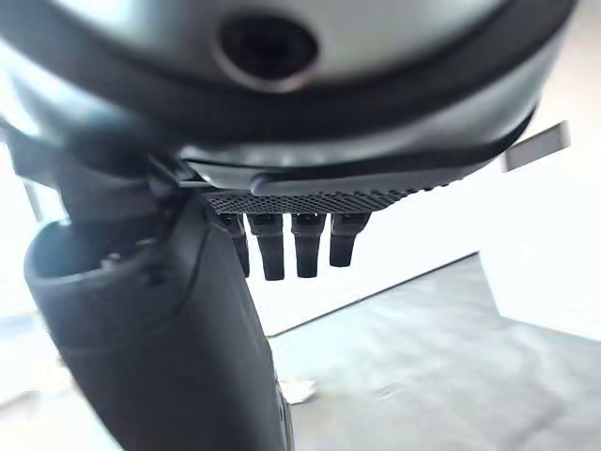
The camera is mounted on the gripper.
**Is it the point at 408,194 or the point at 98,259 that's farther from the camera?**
the point at 408,194

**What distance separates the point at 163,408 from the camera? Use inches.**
1.9 inches

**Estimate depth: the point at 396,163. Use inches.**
2.5 inches

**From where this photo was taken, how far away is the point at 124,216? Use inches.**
1.8 inches

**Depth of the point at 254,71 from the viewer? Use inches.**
1.7 inches

